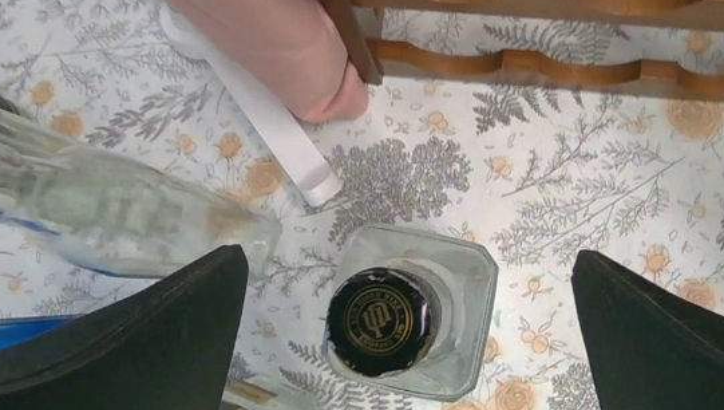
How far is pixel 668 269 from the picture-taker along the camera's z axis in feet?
1.295

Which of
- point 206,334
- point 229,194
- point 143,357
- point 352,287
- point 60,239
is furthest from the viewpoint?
point 229,194

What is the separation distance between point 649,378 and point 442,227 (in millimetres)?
332

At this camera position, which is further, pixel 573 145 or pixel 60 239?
pixel 573 145

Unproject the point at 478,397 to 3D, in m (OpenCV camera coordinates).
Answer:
(0.083, 0.136, 0.407)

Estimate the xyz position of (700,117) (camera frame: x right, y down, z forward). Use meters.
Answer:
(0.254, -0.066, 0.405)

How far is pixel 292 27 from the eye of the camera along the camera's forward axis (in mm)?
286

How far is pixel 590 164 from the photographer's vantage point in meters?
0.415

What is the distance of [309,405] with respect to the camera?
0.405 metres

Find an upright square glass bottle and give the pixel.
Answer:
[414, 319]

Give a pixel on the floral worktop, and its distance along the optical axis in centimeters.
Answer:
(719, 219), 39.3 centimeters

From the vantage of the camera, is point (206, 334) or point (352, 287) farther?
point (352, 287)

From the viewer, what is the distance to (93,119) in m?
0.494

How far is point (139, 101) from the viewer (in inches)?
19.25

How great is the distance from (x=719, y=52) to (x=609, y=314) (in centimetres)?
39.2

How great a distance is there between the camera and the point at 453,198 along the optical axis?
1.412 ft

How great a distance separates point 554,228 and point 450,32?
0.174 m

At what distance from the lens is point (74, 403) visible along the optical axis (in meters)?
0.079

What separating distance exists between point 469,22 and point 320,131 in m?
0.147
